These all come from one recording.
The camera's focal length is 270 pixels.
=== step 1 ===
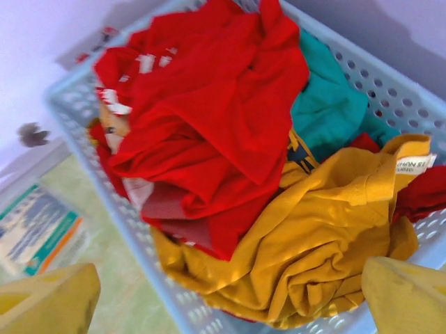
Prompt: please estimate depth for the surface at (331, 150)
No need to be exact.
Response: About 24cm.

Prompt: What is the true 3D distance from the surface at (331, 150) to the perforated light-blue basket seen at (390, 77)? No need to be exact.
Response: About 8cm.

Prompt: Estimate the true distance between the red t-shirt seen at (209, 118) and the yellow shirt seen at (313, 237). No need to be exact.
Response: About 12cm.

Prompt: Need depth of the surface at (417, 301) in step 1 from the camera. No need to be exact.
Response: About 7cm.

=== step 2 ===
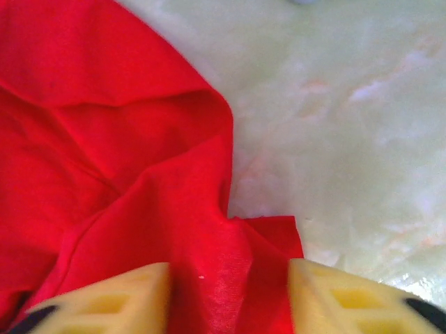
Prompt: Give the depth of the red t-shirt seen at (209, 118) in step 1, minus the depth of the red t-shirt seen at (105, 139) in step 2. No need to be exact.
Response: 7cm.

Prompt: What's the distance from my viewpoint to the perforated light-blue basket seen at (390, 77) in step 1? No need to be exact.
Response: About 22cm.

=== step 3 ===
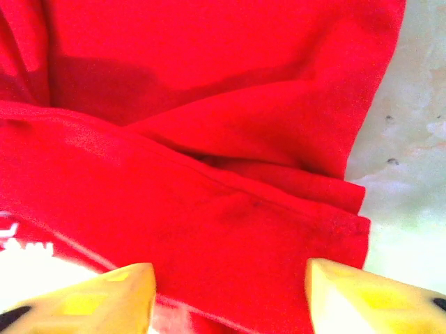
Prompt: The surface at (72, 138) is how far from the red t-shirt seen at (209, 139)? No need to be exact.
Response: About 6cm.

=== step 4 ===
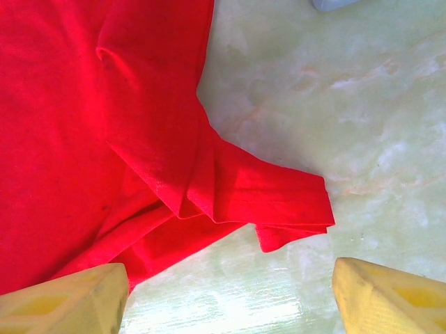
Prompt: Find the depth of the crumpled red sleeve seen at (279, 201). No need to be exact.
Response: About 16cm.

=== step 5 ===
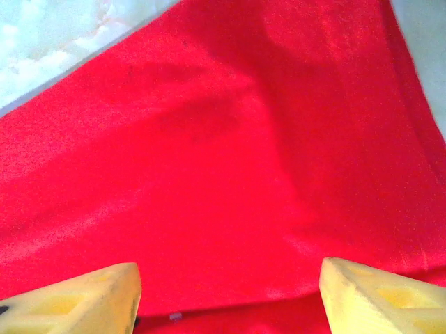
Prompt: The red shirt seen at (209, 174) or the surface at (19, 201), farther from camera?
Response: The surface at (19, 201).

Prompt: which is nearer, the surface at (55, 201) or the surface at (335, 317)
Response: The surface at (335, 317).

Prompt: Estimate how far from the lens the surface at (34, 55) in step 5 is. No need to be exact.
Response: About 15cm.

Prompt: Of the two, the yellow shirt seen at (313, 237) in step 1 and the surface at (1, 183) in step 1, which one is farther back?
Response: The surface at (1, 183) in step 1.

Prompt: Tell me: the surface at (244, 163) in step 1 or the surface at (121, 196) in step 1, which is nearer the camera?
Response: The surface at (244, 163) in step 1.

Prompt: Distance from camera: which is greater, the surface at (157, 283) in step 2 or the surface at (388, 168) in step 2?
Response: The surface at (388, 168) in step 2.

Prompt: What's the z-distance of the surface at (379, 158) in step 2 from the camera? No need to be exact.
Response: About 12cm.

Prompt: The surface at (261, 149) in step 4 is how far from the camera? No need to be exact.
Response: About 18cm.

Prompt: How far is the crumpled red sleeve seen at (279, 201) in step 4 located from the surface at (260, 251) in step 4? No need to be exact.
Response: About 5cm.

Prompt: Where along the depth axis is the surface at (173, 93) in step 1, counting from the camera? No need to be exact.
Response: About 21cm.

